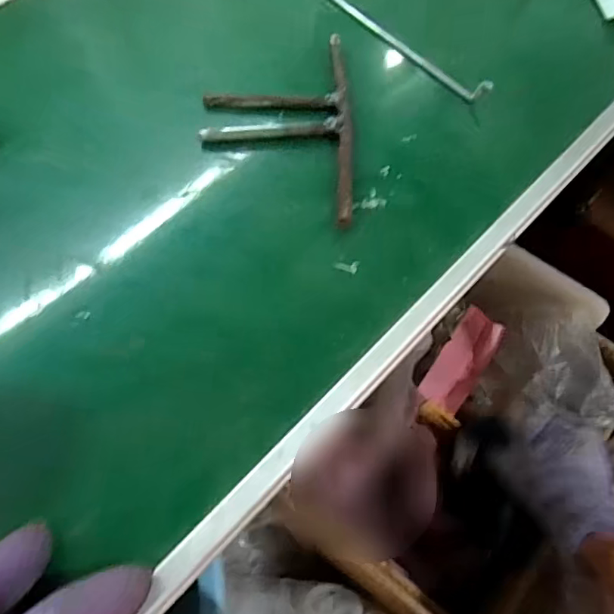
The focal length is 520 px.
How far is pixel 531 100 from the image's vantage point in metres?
0.30

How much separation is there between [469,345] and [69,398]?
20.04 inches

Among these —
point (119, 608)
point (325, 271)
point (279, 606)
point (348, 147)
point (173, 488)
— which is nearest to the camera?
point (119, 608)

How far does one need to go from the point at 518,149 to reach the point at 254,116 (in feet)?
0.46

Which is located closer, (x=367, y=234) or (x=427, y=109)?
(x=367, y=234)

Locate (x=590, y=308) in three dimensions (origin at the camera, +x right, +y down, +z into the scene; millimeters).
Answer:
(280, 1, 518)

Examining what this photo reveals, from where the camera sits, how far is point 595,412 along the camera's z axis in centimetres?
50.9

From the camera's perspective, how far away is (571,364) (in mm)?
524

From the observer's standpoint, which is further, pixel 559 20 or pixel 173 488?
pixel 559 20

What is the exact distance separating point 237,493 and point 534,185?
0.650 ft

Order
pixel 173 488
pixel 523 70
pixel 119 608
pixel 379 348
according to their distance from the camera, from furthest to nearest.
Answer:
pixel 523 70
pixel 379 348
pixel 173 488
pixel 119 608

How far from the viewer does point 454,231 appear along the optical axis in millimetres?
248

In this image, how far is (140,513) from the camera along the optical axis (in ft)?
0.62

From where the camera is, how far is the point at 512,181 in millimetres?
260

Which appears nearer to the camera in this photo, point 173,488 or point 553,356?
point 173,488

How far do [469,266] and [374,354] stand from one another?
62 mm

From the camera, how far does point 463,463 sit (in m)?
0.53

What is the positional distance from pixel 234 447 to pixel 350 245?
10.5 cm

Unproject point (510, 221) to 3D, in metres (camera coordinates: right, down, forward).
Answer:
(0.096, -0.040, 0.247)

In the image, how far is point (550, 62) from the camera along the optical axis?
317 mm

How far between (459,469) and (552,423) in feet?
0.43

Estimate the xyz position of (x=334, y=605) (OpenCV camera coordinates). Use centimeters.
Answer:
(2.6, 28.1, 49.4)

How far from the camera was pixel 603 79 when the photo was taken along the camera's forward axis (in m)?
0.30
